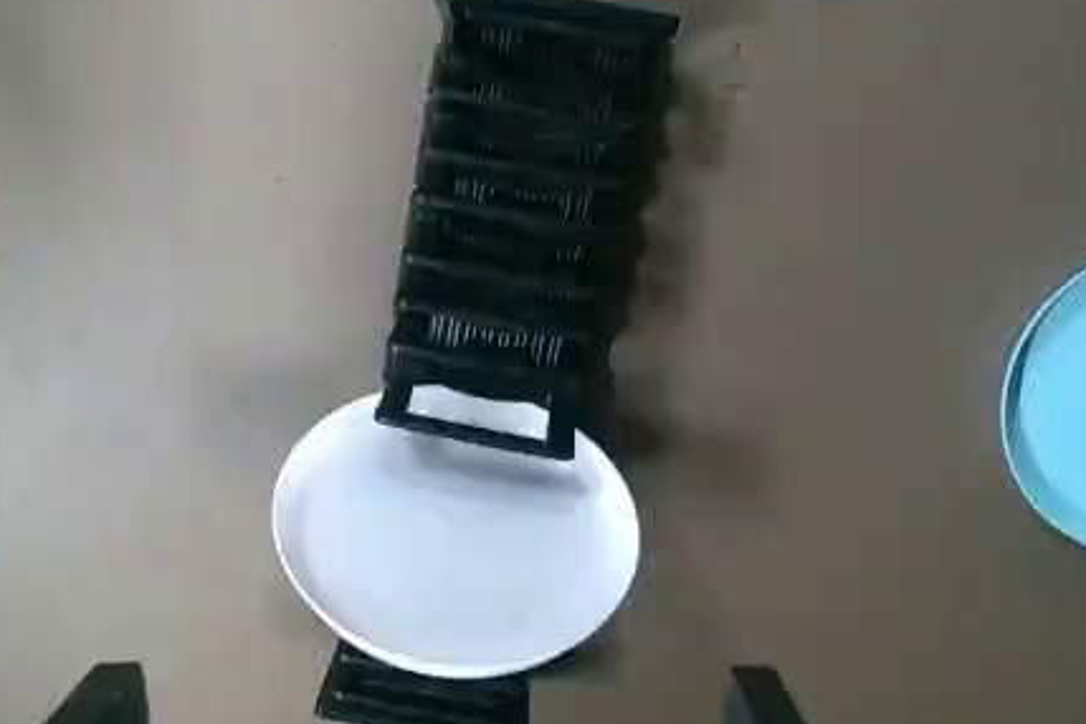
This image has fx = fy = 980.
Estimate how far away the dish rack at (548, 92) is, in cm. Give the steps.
Real size ~ 13.1 cm
Edges: (410, 204), (641, 234)
Size in pixels = sqrt((641 - 410)**2 + (234 - 204)**2) = 233 px
Distance = focal length * real size / size in pixels = 980 * 13.1 / 233 = 55.1 cm
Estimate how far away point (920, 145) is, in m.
0.542
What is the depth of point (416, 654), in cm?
44.2
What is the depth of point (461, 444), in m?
0.557
